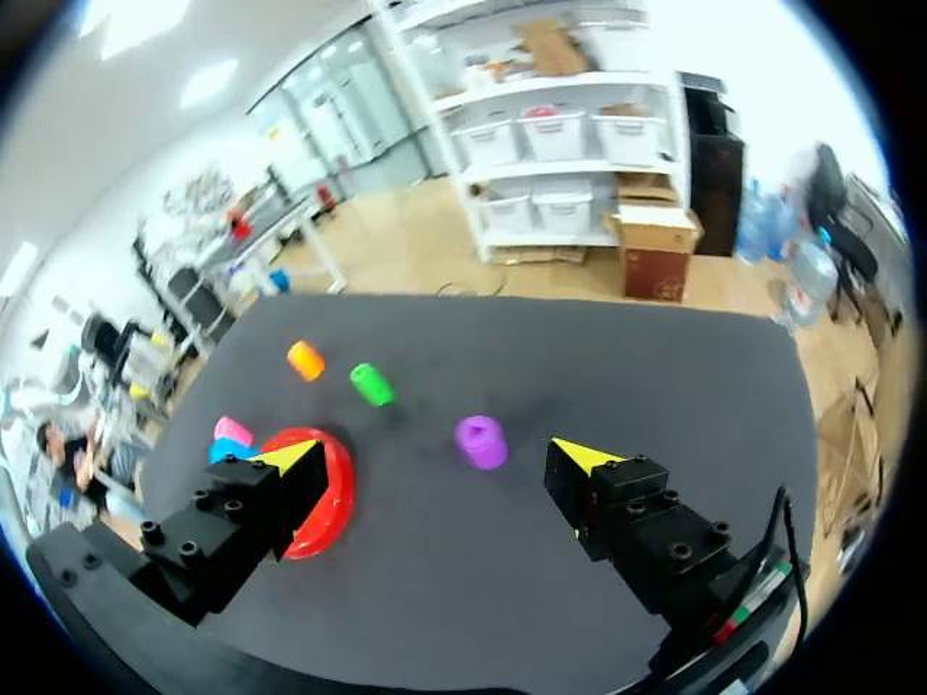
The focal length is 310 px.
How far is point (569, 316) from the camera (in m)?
0.364
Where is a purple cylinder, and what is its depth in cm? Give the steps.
Pixel: (481, 440)
Edges: (459, 449), (502, 436)
Span in the image = √((502 - 459)² + (449 - 436)²) = 45 px
Real span ≈ 3.8 cm
Depth = focal length · real span / span in the image = 310 · 3.8 / 45 = 26.2 cm
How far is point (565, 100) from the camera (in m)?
1.139
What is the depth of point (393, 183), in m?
4.081
